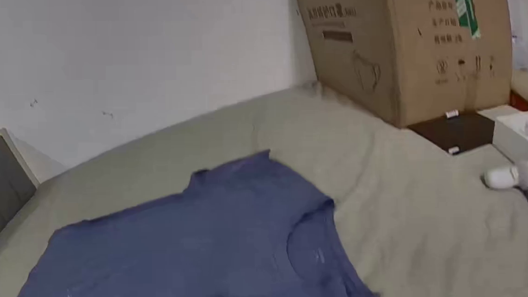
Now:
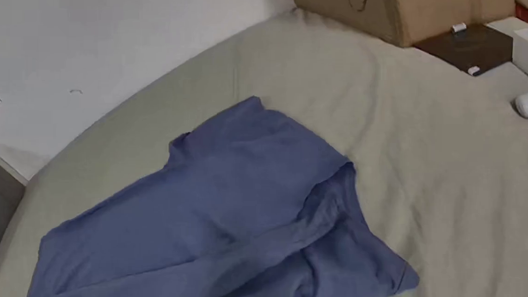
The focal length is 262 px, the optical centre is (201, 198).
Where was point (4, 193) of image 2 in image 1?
[16, 188]
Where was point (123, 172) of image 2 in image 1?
[143, 193]
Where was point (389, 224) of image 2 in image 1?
[360, 259]
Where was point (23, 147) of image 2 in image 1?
[44, 151]
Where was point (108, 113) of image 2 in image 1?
[131, 141]
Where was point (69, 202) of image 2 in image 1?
[84, 208]
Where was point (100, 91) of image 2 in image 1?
[129, 119]
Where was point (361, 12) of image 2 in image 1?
[370, 94]
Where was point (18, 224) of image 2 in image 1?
[24, 218]
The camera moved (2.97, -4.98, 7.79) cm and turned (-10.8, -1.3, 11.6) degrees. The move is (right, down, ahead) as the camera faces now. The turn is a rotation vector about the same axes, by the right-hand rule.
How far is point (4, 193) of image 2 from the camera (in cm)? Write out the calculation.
Same point in image 1: (16, 188)
Lens distortion: too large to triangulate
Depth ≈ 105.4 cm
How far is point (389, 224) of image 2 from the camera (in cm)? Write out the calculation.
Same point in image 1: (360, 259)
Lens distortion: too large to triangulate
Depth ≈ 22.6 cm
